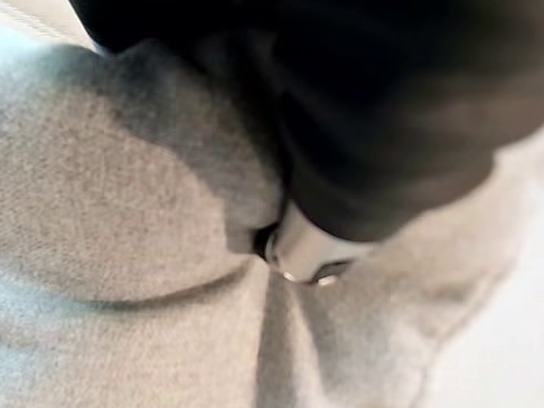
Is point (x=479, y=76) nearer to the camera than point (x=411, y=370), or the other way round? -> Point (x=479, y=76)
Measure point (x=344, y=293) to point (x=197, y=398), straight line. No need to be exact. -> 5 centimetres
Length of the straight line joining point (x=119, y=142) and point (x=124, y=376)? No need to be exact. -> 6 centimetres
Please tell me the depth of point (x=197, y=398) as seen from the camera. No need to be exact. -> 9 centimetres
